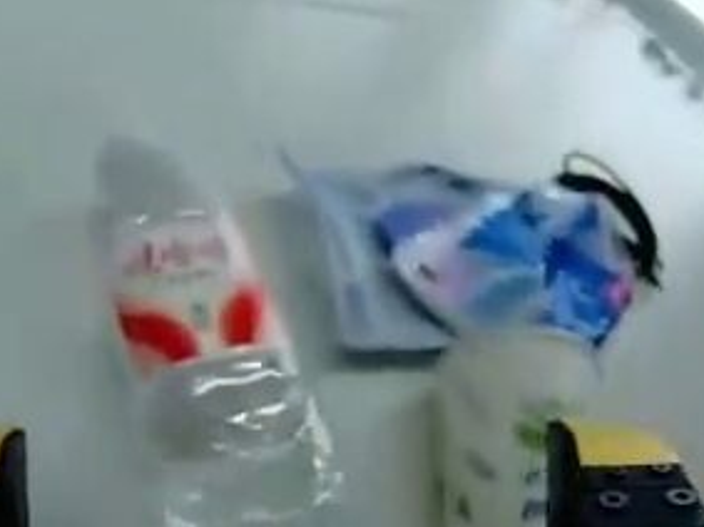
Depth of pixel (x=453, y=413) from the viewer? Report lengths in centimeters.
About 18.1 cm
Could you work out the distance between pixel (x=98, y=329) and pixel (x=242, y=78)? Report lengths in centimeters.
About 20.5 cm
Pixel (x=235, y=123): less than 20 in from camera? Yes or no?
Yes
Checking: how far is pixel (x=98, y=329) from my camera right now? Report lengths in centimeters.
About 18.3 cm
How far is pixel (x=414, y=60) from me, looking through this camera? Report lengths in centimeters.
About 44.9 cm
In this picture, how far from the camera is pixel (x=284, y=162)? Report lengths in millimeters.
About 268 mm
